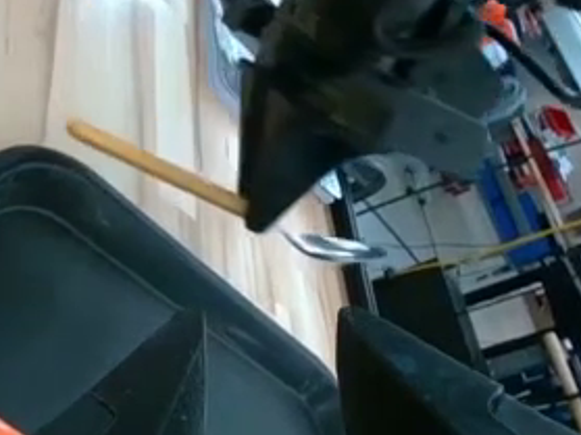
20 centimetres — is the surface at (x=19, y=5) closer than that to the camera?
No.
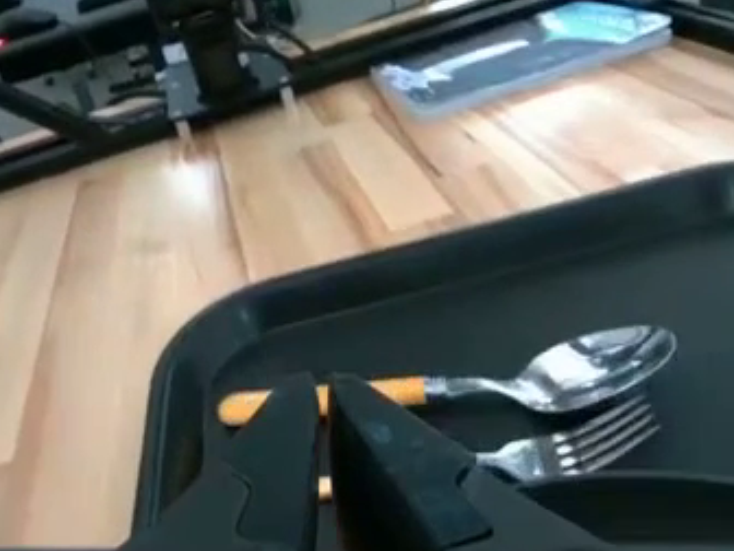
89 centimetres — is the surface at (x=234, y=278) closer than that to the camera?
Yes.
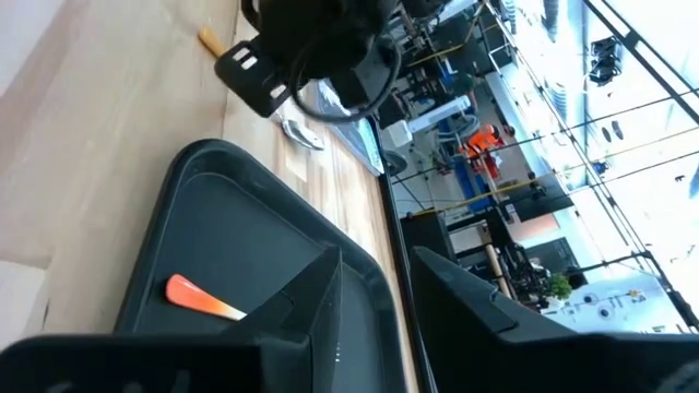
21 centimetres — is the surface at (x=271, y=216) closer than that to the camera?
No.
